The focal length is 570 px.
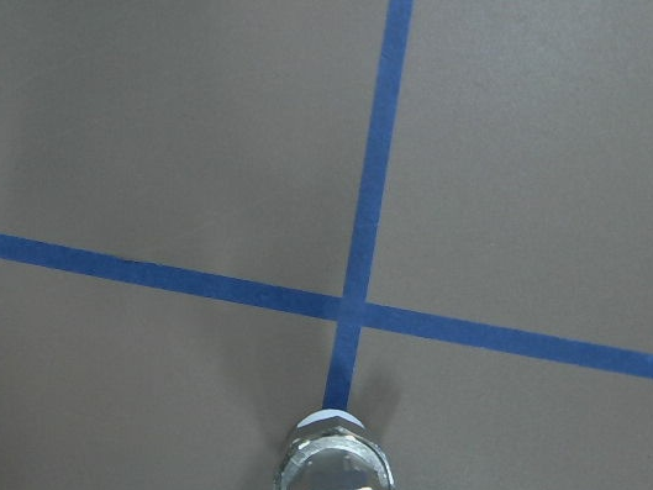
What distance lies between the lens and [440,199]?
0.784ft

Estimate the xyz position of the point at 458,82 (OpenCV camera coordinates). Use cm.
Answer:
(5.5, -6.8, 24.0)

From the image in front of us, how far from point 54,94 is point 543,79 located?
204mm

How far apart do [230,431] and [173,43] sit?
0.163 metres

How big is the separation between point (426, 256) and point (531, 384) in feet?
0.222

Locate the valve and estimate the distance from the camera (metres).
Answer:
(335, 484), 0.160 metres

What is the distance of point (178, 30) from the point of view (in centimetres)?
23.7

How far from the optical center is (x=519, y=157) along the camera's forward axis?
0.788 feet

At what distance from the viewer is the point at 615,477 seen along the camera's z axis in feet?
0.784

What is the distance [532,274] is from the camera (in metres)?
0.239

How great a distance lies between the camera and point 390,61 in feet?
0.785

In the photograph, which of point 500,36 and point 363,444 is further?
point 500,36

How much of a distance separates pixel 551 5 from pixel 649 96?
56 millimetres

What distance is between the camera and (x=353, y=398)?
237 millimetres

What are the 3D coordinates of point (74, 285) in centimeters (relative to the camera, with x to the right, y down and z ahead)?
(-10.5, 1.7, 23.5)

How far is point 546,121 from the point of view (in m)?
0.241

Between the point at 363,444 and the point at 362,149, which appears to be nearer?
the point at 363,444
